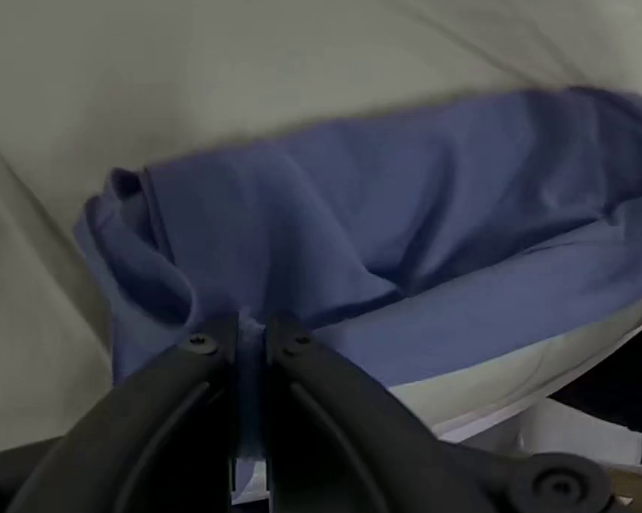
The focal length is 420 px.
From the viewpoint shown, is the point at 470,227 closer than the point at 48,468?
No

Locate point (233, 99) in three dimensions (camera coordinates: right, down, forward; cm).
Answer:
(-3.8, -6.8, 17.4)

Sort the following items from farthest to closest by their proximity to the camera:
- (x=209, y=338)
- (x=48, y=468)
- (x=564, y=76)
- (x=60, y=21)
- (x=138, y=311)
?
(x=564, y=76) → (x=60, y=21) → (x=138, y=311) → (x=209, y=338) → (x=48, y=468)

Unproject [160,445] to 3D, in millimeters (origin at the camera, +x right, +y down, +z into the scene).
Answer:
(-25, 33, 65)

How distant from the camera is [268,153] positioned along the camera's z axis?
0.158m

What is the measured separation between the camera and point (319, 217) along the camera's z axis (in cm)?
15.8

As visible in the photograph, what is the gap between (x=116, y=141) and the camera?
0.154 m

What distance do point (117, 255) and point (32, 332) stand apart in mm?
48

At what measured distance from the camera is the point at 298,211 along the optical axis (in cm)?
15.5

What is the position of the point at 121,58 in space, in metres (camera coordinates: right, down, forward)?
(-0.090, -0.086, 0.160)

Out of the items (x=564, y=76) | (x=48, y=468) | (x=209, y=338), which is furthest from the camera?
(x=564, y=76)

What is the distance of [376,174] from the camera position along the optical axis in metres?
0.179

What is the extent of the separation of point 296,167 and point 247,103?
0.138ft

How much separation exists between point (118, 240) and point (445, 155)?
5.85 inches

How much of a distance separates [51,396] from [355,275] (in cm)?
12.1

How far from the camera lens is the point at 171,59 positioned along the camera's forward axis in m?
0.168

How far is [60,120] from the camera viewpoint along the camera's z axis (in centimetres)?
14.7

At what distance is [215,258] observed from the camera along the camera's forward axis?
0.455 feet

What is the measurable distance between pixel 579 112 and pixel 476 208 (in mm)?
116

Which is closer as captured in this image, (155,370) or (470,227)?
(155,370)

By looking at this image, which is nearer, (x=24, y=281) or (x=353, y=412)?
(x=353, y=412)

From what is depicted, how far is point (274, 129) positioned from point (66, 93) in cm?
9.4

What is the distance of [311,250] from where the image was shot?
0.153 meters
